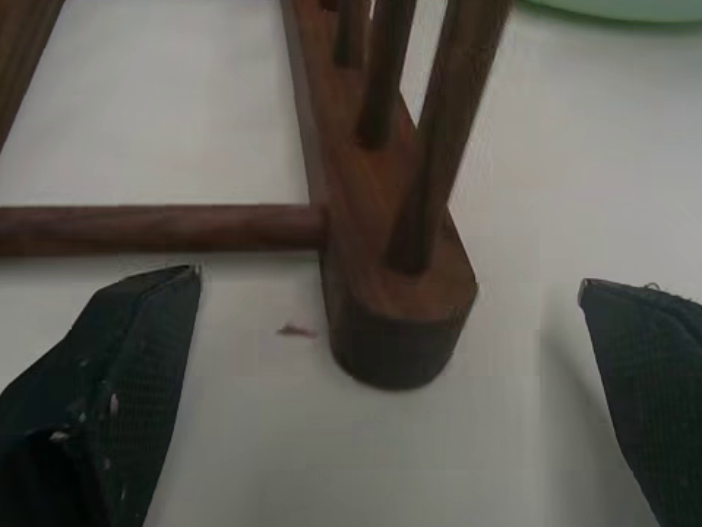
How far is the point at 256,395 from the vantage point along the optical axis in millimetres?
103

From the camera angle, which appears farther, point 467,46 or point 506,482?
point 506,482

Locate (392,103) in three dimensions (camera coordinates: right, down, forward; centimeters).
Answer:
(0.8, -3.1, 11.0)

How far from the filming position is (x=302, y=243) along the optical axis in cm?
11.3

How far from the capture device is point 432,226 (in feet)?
0.28

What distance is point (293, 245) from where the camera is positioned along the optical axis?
0.11m

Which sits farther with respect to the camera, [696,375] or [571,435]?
[571,435]

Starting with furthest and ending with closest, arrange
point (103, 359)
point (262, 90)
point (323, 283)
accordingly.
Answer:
1. point (262, 90)
2. point (323, 283)
3. point (103, 359)

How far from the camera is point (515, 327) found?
120 millimetres

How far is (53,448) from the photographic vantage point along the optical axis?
59mm

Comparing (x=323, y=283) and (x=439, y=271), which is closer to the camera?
(x=439, y=271)

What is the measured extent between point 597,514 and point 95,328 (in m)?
0.08

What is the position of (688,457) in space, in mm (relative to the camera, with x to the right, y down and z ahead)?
(43, 25, 72)

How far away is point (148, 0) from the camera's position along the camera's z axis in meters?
0.20

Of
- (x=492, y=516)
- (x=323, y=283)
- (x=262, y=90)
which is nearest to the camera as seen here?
(x=492, y=516)

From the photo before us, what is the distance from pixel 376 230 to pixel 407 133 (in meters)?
0.03

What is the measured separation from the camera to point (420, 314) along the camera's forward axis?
8.8 cm

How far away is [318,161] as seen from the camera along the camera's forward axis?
0.383 feet

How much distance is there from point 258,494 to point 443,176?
57mm

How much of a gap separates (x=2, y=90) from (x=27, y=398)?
4.59 inches

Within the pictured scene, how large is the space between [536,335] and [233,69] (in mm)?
122

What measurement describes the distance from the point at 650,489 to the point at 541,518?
1.9 cm

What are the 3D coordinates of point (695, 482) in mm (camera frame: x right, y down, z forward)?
(43, 27, 71)
